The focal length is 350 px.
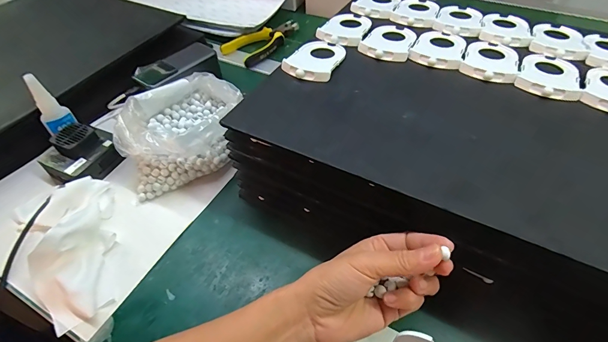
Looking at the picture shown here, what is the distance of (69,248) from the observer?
1.117 ft

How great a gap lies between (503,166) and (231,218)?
0.285m

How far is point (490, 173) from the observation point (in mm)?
289

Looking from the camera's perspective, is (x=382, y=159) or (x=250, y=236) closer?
(x=382, y=159)

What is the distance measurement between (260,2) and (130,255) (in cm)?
54.8

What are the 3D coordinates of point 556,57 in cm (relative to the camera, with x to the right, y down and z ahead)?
(28.4, -12.7, 39.3)

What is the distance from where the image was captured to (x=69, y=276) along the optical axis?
13.23 inches

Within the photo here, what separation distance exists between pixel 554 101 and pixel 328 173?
240 mm

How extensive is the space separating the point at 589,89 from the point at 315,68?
275mm

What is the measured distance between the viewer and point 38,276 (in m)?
0.332

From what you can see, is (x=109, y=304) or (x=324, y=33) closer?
(x=109, y=304)

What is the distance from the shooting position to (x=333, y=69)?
38.8 centimetres

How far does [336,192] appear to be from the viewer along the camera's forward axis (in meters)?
0.340

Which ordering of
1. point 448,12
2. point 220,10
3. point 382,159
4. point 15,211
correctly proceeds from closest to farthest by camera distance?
point 382,159
point 15,211
point 448,12
point 220,10

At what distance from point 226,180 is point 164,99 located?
0.443 ft

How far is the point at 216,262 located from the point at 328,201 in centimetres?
13.6

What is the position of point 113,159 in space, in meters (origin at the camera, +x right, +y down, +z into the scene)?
(-0.244, -0.015, 0.447)

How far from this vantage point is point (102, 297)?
0.340 meters

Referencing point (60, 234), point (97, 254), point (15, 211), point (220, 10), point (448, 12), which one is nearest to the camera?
point (60, 234)

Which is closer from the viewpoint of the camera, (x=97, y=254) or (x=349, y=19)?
(x=97, y=254)

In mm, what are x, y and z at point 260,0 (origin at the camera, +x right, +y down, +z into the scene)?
(-88, -347, 709)

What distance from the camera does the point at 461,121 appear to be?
0.327m

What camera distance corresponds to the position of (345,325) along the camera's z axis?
0.266 m
